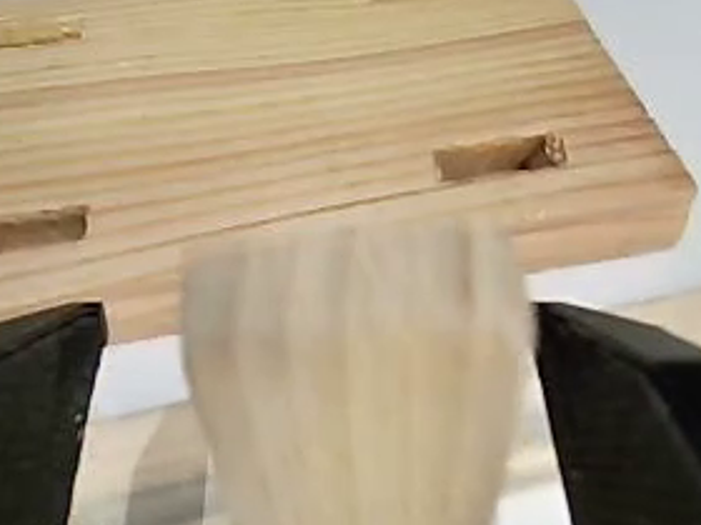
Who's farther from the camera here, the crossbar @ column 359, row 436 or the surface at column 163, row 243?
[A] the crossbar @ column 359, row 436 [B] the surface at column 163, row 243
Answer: B
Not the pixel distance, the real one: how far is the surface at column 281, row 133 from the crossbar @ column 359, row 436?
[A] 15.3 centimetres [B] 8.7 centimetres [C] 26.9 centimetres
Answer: A
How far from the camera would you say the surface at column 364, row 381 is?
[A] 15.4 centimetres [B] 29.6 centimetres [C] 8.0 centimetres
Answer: C
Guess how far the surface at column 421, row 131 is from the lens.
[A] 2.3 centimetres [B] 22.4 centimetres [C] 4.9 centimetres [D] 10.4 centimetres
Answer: B
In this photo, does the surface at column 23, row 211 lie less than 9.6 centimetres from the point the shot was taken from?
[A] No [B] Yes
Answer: A
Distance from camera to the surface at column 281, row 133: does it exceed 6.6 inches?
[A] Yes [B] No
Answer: A
